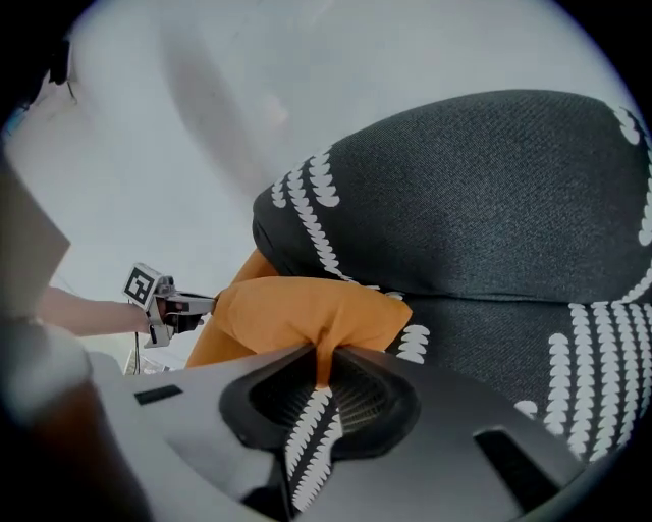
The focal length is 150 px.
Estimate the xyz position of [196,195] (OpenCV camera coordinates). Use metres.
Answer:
(-0.553, -0.300, 0.501)

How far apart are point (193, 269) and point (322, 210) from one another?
2.604 ft

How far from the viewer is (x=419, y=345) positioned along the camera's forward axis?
0.222 meters

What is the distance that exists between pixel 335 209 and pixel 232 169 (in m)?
0.369

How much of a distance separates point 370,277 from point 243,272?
1.224 feet

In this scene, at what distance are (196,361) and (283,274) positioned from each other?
1.214 feet

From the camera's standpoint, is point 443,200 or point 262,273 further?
point 262,273

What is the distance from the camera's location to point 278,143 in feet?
0.867

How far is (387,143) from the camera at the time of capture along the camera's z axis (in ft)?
0.522

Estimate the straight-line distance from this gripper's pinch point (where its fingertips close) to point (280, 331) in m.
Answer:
0.035

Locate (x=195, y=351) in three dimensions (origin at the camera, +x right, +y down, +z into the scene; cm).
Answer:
(-38.0, 24.3, 32.9)

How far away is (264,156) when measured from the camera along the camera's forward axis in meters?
0.304

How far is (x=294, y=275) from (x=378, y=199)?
34.7 centimetres

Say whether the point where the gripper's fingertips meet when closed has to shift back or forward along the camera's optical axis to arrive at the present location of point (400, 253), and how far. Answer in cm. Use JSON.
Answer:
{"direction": "forward", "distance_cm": 13.2}

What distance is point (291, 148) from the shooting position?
26.5cm

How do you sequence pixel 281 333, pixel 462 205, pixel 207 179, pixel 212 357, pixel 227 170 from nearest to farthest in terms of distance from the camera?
pixel 281 333 < pixel 462 205 < pixel 212 357 < pixel 227 170 < pixel 207 179

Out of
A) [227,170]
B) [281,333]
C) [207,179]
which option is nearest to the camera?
[281,333]

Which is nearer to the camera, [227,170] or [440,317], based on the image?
[440,317]

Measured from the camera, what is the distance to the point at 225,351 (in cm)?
33.8

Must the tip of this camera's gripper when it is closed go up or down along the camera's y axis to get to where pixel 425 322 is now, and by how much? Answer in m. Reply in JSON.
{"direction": "down", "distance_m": 0.048}

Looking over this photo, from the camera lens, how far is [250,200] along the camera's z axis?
1.490 ft

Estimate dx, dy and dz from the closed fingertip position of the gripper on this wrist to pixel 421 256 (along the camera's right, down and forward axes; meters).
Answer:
(0.153, -0.069, 0.113)

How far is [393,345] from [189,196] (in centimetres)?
88.3

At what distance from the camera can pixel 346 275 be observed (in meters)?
0.350

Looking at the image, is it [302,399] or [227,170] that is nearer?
[302,399]

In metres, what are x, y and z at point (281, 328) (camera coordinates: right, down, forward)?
(-0.038, 0.052, 0.120)

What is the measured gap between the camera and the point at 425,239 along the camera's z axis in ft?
0.653
